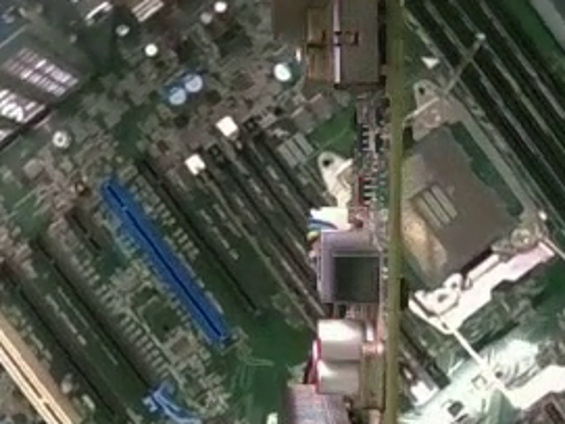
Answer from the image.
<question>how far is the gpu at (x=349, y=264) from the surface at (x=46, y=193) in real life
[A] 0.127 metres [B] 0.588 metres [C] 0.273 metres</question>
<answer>[C]</answer>
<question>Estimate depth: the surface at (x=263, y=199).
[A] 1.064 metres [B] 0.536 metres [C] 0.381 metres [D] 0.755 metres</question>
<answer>[C]</answer>
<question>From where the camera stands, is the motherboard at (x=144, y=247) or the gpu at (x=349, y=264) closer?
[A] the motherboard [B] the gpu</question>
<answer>[B]</answer>
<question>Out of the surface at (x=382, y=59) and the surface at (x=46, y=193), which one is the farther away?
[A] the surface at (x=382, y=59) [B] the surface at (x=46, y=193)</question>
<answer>[B]</answer>
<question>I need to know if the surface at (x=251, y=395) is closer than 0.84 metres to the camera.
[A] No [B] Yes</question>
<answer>[B]</answer>
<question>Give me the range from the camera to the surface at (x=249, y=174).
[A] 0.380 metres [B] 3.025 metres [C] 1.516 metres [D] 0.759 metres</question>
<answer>[A]</answer>
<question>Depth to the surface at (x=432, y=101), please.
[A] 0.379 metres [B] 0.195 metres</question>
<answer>[A]</answer>
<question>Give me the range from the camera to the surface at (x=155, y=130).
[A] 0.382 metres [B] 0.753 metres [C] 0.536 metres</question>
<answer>[A]</answer>
